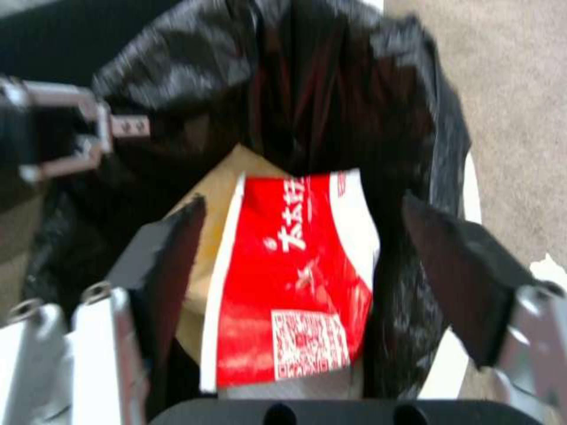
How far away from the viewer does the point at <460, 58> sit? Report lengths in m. approx. 0.891 m
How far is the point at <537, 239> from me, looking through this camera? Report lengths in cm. approx. 59.2 cm
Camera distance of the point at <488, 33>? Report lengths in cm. approx. 95.0 cm
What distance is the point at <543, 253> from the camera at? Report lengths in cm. approx. 57.8 cm
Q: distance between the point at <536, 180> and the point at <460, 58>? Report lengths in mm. approx. 383 mm
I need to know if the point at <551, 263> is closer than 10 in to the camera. no
